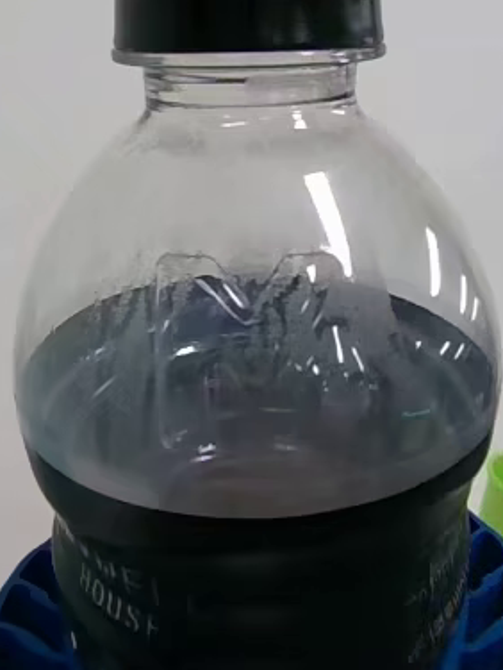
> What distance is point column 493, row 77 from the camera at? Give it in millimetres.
609 mm
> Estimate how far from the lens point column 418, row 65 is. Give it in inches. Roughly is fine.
22 in
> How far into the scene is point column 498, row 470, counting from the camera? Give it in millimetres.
611 mm
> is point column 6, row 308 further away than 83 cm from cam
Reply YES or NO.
NO
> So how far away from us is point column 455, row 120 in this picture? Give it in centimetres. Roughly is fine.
60 cm
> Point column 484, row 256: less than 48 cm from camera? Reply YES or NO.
NO
